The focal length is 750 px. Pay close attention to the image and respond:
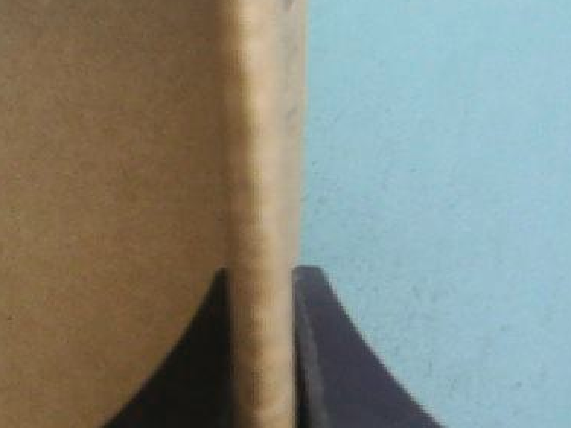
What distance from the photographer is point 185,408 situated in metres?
0.082

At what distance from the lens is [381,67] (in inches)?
17.68

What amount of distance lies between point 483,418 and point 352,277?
0.316ft

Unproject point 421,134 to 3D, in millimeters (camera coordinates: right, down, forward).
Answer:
(80, -47, 442)

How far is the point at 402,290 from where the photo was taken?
0.424 m

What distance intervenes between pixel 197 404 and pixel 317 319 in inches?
0.99

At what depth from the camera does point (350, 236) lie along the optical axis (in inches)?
16.85

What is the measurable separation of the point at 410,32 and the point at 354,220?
123 mm

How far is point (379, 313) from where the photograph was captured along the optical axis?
0.421 m

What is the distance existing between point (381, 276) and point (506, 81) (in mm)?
141

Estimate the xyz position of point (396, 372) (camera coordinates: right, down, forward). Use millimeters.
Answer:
(58, 83, 414)

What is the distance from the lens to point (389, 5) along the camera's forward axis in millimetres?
457

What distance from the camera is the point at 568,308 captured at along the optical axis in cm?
42.4

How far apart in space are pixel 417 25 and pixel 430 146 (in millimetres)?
78

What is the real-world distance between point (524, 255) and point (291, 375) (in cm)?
36.6

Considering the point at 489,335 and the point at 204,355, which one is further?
the point at 489,335

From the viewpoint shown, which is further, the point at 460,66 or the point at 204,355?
the point at 460,66

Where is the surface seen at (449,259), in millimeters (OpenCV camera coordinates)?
(91, 25, 428)

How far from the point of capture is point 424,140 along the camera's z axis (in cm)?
44.1

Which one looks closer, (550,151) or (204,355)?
(204,355)

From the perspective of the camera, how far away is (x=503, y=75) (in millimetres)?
451
